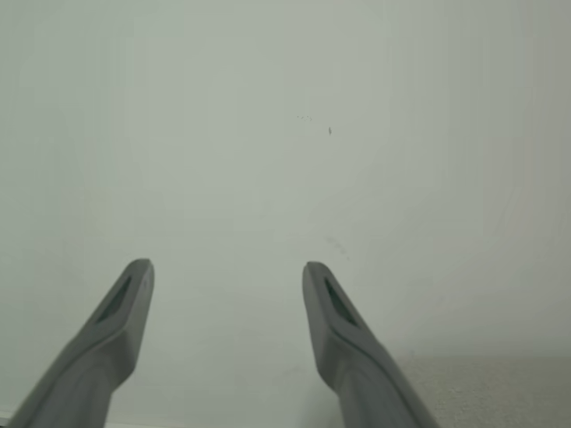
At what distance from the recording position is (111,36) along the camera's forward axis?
1.656 feet

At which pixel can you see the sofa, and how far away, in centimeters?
(561, 421), 34.4 centimeters

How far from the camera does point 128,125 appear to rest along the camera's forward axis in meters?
0.532

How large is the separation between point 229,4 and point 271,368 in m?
0.558

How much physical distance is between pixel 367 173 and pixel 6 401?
787 mm

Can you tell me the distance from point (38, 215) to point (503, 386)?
664 mm

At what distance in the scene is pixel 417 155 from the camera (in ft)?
1.832

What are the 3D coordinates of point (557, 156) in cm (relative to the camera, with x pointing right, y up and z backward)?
(36.7, 7.7, -56.6)

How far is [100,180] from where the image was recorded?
1.793 ft

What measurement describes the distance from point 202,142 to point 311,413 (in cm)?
50.6

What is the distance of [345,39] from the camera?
1.709 ft

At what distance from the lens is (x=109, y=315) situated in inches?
3.03

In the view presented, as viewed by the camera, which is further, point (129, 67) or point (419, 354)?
point (419, 354)

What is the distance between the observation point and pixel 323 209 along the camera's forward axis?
1.875 ft

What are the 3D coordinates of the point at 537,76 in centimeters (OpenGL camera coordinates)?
(32.2, 17.7, -54.0)

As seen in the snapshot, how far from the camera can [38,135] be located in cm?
52.7
